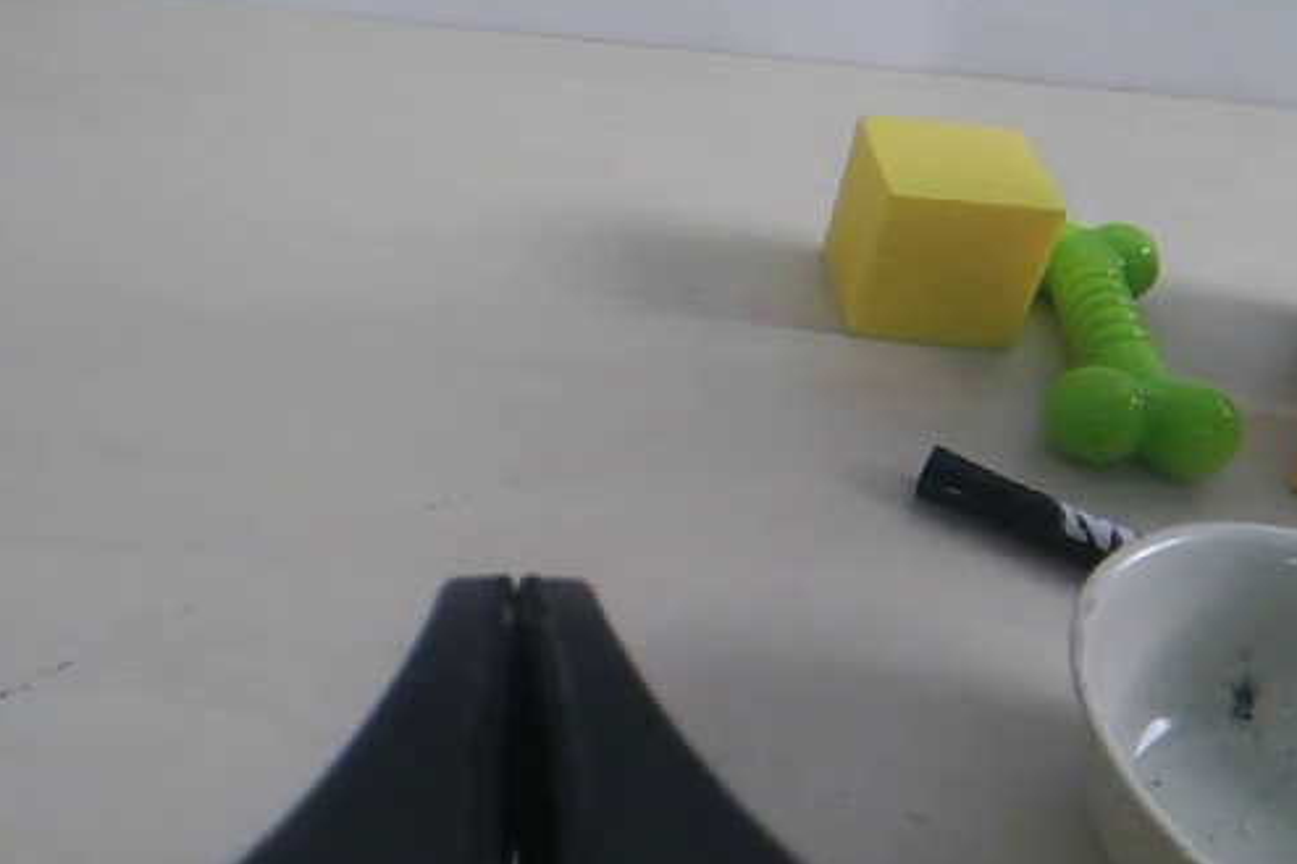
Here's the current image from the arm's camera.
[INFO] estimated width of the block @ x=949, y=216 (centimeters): 8.0
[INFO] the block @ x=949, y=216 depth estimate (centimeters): 43.5
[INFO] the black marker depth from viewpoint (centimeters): 38.5
